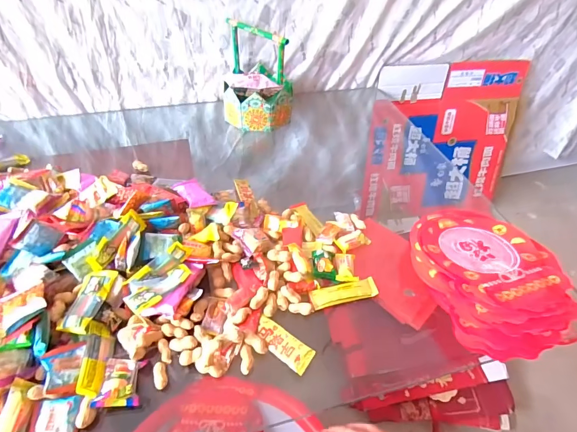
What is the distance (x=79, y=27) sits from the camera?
0.74 m

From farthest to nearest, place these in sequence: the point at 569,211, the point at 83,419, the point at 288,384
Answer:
the point at 569,211 → the point at 288,384 → the point at 83,419

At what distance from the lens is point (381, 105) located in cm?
108.3

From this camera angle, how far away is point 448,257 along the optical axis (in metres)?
0.54

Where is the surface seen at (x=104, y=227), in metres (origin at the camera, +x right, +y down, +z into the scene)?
(-0.266, 0.017, 0.519)

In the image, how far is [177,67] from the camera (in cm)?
85.3

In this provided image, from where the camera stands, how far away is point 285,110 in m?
0.83

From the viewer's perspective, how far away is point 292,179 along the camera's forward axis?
1184mm

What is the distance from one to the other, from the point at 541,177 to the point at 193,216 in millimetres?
1510

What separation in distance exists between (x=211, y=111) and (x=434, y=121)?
2.284ft

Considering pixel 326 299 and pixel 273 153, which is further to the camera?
pixel 273 153

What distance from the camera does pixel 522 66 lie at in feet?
3.64

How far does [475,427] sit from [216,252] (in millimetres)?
741

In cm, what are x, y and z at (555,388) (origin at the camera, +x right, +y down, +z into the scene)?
(66.1, 42.8, 88.8)

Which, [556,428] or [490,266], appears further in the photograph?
[556,428]

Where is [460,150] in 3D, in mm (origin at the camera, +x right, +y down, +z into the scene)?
(590, -224, 1228)

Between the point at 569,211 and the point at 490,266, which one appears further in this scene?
the point at 569,211

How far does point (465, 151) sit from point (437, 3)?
49.8 centimetres

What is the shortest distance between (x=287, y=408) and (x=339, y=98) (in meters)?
0.81

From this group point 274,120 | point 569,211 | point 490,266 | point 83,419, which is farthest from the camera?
point 569,211

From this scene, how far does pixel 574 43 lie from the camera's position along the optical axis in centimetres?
114.8

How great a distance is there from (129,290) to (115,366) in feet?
0.31

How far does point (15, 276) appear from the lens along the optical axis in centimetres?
49.2
